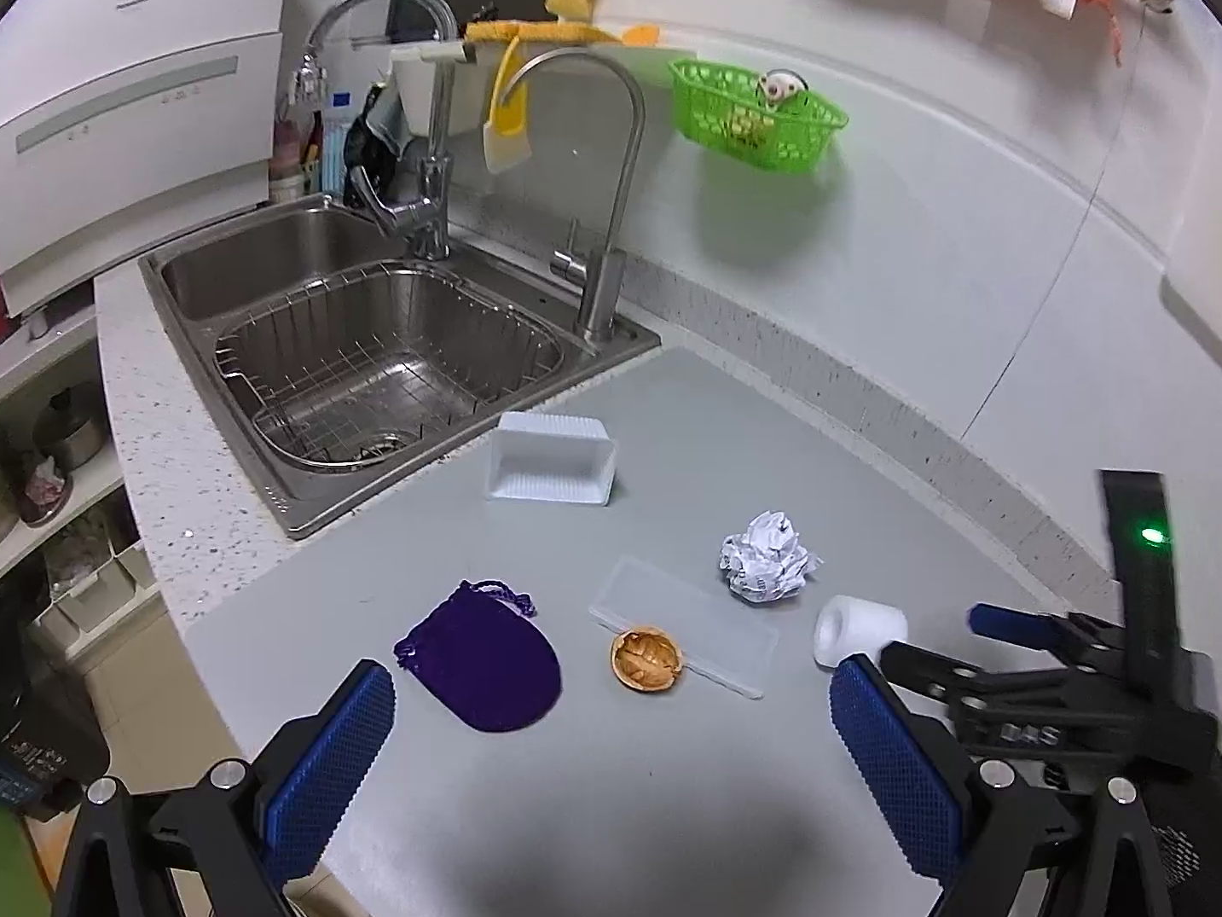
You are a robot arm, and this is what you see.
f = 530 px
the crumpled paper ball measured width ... 5.1 cm
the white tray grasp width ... 8.0 cm
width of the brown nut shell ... 3.8 cm
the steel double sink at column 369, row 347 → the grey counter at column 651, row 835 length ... 61.6 cm
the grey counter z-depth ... 21.3 cm
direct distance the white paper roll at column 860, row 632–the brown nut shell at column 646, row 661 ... 12.4 cm
